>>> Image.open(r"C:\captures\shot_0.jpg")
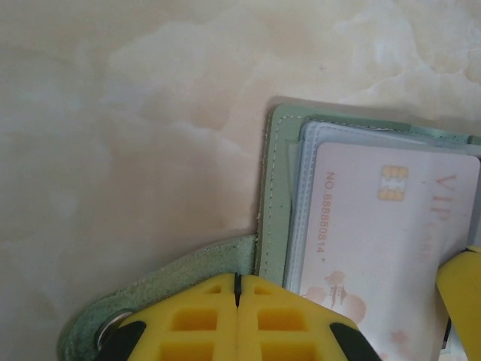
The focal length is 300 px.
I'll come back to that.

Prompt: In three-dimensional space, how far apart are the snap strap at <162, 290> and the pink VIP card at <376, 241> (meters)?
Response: 0.071 m.

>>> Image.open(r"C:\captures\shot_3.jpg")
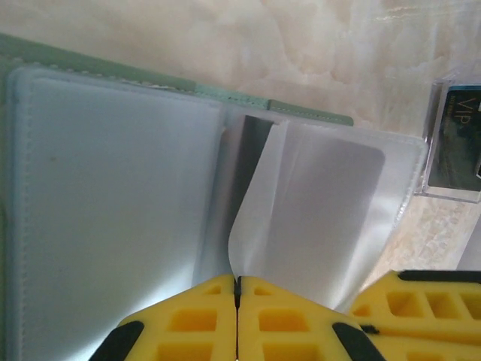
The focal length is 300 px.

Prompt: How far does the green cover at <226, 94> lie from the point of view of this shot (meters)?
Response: 0.108 m.

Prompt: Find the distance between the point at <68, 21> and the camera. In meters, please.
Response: 0.072 m.

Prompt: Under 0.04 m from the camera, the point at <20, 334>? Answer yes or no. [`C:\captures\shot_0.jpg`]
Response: No.

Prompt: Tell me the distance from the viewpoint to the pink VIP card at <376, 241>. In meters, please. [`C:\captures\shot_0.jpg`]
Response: 0.099 m.

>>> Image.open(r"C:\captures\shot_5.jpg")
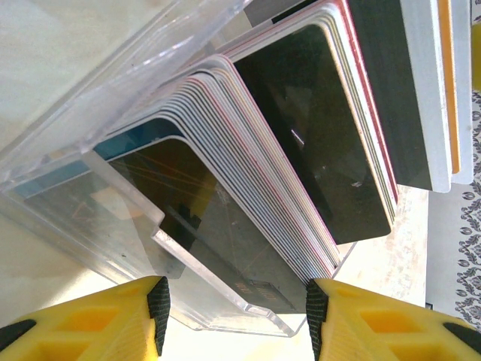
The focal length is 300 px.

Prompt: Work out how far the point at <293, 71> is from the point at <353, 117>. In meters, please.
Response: 0.020 m.

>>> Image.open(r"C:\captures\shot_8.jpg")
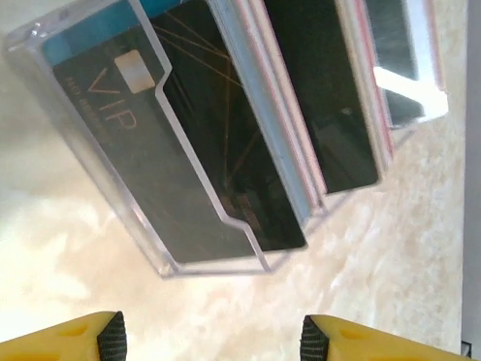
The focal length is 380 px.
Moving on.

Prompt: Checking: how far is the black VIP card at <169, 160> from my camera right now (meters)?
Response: 0.121 m.

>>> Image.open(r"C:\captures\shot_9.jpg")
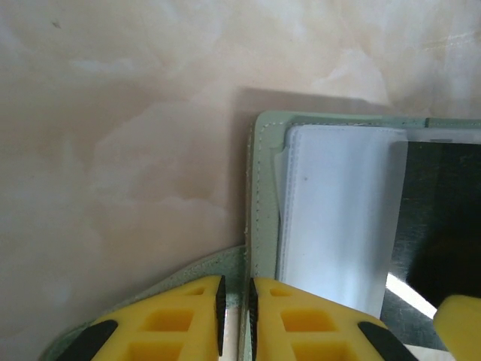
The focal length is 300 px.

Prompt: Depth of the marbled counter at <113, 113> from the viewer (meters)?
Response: 0.071 m.

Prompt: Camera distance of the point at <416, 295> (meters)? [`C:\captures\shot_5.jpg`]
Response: 0.446 m.

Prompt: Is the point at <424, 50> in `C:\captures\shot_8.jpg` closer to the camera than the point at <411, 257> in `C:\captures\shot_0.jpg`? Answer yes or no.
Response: No.

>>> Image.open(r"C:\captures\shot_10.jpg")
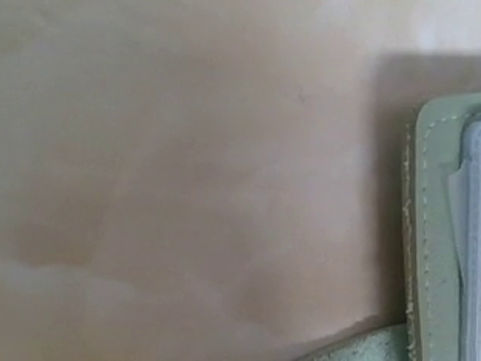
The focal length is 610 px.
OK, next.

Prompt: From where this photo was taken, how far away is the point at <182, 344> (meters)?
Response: 0.094 m.

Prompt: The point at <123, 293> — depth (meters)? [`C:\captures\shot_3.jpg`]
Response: 0.107 m.

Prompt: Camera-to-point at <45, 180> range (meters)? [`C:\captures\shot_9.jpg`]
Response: 0.067 m.

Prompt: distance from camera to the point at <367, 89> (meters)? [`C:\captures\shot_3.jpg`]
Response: 0.168 m.

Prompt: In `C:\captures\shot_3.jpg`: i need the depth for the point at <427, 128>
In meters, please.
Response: 0.243 m.

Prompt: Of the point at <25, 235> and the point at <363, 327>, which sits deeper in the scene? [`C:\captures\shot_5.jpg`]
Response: The point at <25, 235>.

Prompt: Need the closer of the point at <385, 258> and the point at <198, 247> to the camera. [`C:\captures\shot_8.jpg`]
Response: The point at <198, 247>.

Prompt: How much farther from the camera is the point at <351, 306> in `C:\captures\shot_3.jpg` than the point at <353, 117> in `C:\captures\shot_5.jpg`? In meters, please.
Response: 0.031 m.

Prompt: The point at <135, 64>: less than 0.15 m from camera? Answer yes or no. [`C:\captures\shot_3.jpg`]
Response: Yes.

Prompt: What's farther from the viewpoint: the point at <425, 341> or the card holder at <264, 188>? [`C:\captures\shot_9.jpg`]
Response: The point at <425, 341>.

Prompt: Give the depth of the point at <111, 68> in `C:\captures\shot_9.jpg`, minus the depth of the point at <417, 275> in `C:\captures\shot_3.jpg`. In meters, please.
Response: -0.040 m.

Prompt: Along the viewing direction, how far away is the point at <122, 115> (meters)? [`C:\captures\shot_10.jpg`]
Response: 0.086 m.

